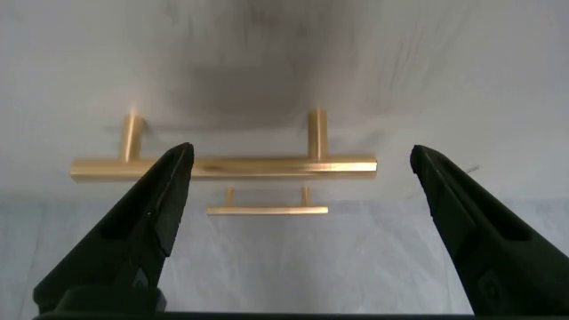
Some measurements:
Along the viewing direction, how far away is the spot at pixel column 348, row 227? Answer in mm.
534 millimeters
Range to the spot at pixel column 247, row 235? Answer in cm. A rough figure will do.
54 centimeters
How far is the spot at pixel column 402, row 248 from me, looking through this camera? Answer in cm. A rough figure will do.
52 centimeters
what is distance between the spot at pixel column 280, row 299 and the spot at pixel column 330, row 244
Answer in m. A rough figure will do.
0.13 meters
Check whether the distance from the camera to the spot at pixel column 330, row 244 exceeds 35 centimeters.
yep
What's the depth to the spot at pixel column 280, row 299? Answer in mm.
509 millimeters
